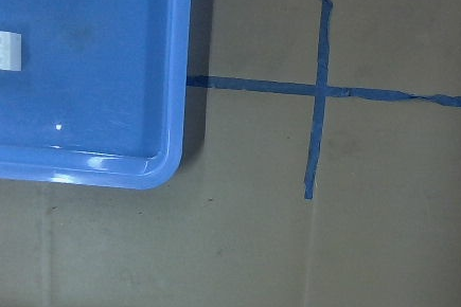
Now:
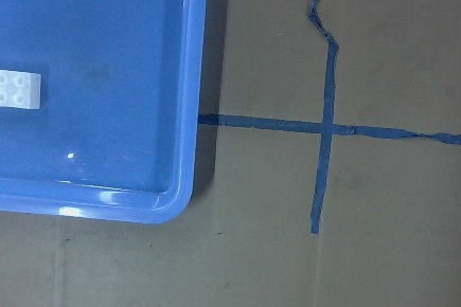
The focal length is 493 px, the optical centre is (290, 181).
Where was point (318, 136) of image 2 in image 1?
[311, 98]
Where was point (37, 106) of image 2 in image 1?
[18, 67]
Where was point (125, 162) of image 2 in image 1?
[112, 126]
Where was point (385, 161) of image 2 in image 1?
[380, 124]
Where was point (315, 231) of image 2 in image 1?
[308, 197]
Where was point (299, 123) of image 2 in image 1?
[292, 85]
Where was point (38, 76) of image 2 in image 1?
[19, 36]
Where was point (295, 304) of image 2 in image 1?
[288, 271]
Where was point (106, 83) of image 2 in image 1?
[90, 43]
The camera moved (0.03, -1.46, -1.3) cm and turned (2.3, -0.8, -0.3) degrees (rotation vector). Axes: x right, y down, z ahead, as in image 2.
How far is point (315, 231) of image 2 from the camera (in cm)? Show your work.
In image 1: (308, 197)
Lens distortion: small
Corrected for the turn = (308, 197) rotated by (-2.3, 0.8, 0.3) degrees = (315, 217)
Disparity in y = 217 - 231 = -14 px
Pixels from centre = 217 - 181 = 36 px
Depth = (focal length * move down - pixels from centre * move ahead) / disparity = (493 * (-1.46) - 36 * (-1.3)) / (-14) = (-719.78 - (-46.8)) / (-14) = -672.98 / (-14) = 48.1 cm
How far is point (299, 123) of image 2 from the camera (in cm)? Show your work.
In image 1: (292, 85)
Lens distortion: small
Corrected for the turn = (292, 85) rotated by (-2.3, 0.8, 0.3) degrees = (299, 105)
Disparity in y = 105 - 123 = -18 px
Pixels from centre = 105 - 181 = -76 px
Depth = (focal length * move down - pixels from centre * move ahead) / disparity = (493 * (-1.46) - (-76) * (-1.3)) / (-18) = (-719.78 - 98.8) / (-18) = -818.58 / (-18) = 45.5 cm
